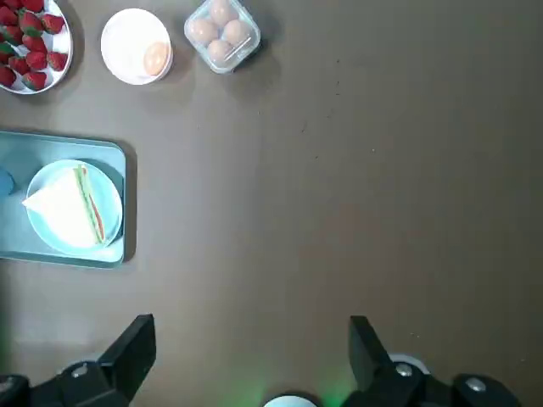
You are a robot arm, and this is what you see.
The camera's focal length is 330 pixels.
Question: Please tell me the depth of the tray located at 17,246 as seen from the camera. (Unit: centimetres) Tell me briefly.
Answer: Estimated at 66.0 centimetres.

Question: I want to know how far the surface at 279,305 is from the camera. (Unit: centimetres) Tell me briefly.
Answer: Its depth is about 66.4 centimetres.

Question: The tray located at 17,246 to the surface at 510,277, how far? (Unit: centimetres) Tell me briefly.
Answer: It's about 98.1 centimetres.

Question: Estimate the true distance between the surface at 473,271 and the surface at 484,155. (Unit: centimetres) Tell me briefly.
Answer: About 22.4 centimetres.

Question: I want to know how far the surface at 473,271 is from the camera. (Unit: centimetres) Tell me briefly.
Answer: Close to 63.3 centimetres.

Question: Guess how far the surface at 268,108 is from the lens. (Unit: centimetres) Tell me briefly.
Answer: It's about 59.4 centimetres away.

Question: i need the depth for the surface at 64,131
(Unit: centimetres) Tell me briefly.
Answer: About 61.7 centimetres from the camera.

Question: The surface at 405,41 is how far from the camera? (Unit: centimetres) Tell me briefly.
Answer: About 56.4 centimetres.

